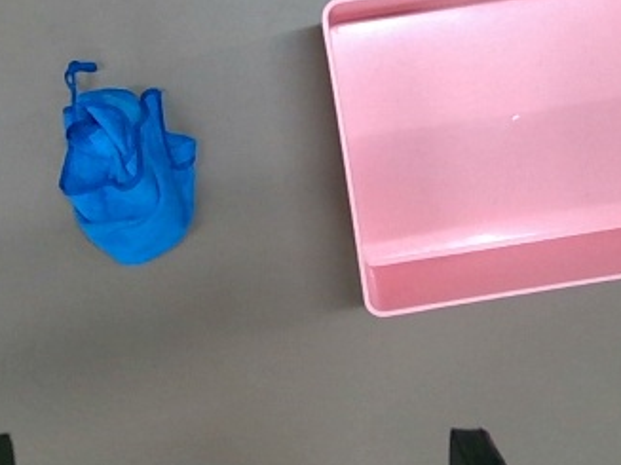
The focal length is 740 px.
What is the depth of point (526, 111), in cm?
62.9
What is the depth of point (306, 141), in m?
0.637
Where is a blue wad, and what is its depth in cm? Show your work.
Pixel: (128, 169)
Endpoints: (122, 262), (132, 92)
Size in the image = √((132 − 122)² + (262 − 92)²) = 170 px
Physical size ≈ 14.8 cm
Depth = focal length × physical size / size in the image = 740 × 14.8 / 170 = 64.4 cm
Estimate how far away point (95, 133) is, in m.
0.608
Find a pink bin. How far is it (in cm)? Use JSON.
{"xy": [557, 126], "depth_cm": 63.1}
